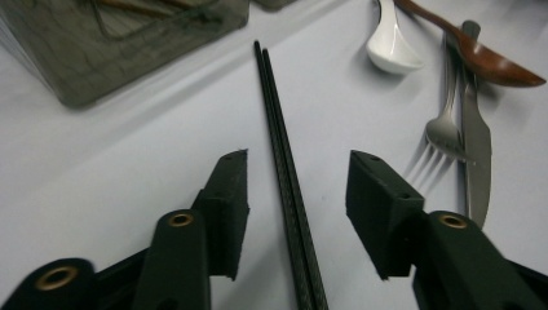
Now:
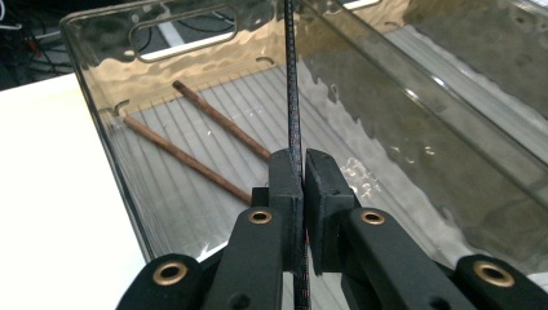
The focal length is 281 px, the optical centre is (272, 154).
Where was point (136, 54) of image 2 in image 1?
out of view
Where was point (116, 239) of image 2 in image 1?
out of view
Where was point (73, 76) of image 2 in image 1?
out of view
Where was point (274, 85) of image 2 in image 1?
out of view
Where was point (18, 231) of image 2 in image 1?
out of view
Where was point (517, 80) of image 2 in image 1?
out of view
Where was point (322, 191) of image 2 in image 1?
on the gripper
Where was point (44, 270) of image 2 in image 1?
out of view
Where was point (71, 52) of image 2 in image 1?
out of view
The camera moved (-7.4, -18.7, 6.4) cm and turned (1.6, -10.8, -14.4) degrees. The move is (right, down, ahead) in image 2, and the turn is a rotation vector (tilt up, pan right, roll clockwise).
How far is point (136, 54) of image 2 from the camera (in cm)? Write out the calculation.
In image 1: out of view, so can't triangulate
Estimated depth ≈ 20.9 cm
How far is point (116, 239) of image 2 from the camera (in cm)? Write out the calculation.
In image 1: out of view, so can't triangulate
Estimated depth ≈ 16.9 cm
